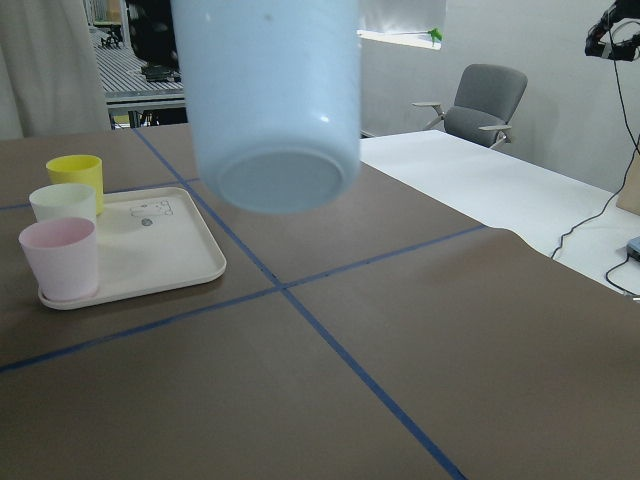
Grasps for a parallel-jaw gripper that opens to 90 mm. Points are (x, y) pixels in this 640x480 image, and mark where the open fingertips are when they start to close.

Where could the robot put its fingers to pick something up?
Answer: [[18, 261], [103, 242]]

